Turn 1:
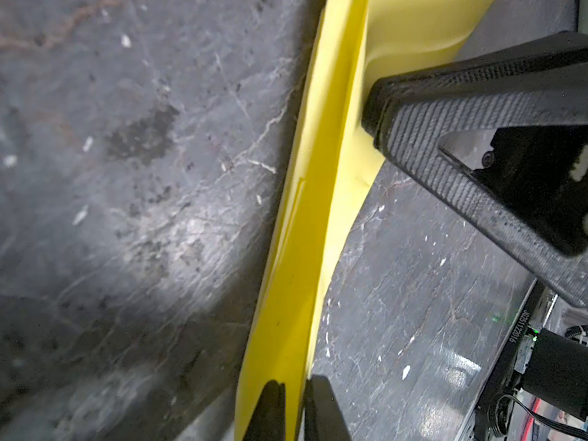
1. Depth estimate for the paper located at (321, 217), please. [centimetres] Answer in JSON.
{"answer_cm": 10.1}
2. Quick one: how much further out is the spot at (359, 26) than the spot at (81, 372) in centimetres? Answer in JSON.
{"answer_cm": 2.2}
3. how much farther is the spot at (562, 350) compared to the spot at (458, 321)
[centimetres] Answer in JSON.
{"answer_cm": 12.4}
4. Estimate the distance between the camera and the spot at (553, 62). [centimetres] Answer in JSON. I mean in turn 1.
{"answer_cm": 11.0}
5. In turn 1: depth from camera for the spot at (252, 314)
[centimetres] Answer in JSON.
{"answer_cm": 10.3}
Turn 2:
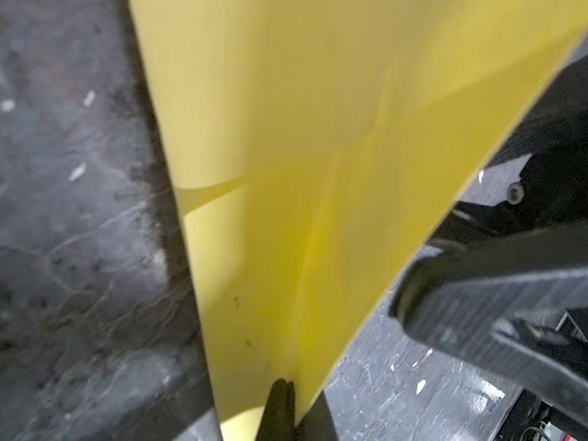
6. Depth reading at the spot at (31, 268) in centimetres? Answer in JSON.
{"answer_cm": 6.3}
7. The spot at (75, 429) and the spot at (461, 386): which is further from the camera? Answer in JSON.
{"answer": "spot at (461, 386)"}
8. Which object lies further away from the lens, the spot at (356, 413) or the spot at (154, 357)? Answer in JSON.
{"answer": "spot at (356, 413)"}
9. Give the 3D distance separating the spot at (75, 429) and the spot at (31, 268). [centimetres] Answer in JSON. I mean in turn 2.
{"answer_cm": 3.4}
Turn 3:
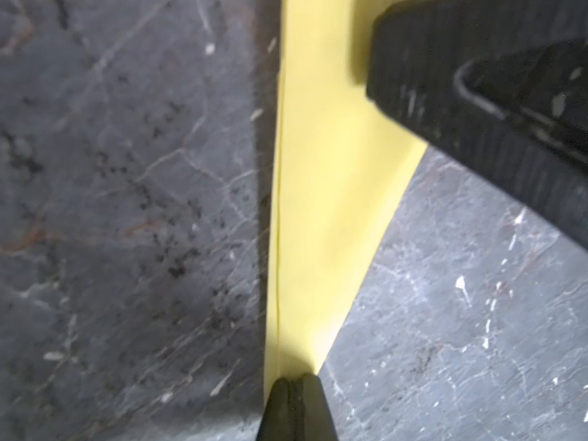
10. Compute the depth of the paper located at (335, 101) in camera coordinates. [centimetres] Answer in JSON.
{"answer_cm": 7.2}
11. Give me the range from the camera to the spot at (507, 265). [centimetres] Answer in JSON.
{"answer_cm": 10.7}
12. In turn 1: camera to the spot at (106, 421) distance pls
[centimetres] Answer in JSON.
{"answer_cm": 8.0}
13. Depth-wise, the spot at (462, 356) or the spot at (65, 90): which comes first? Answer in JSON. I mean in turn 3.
{"answer": "spot at (65, 90)"}
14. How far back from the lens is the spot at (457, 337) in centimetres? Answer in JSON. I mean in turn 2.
{"answer_cm": 6.5}
